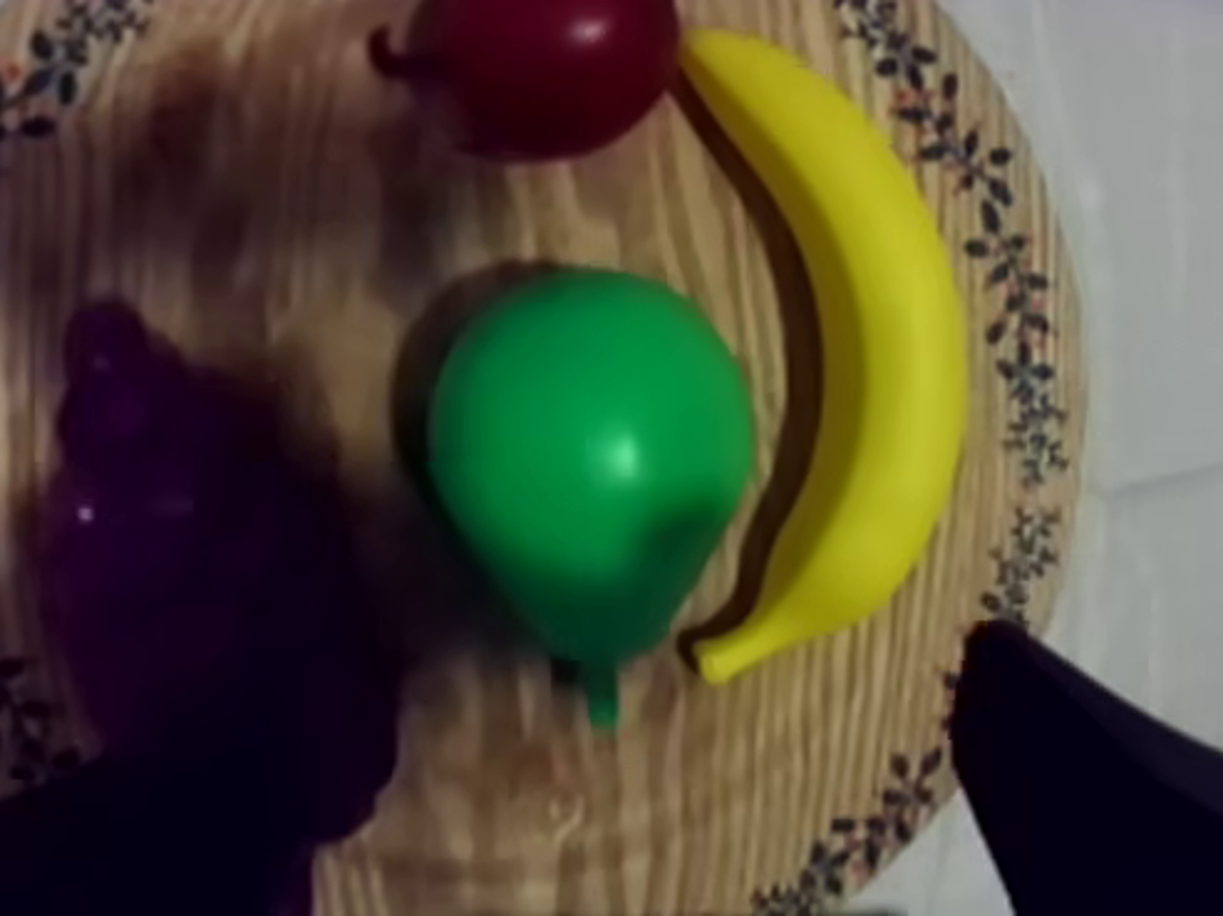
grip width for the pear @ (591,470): 2.5 inches
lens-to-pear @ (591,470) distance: 6.7 inches
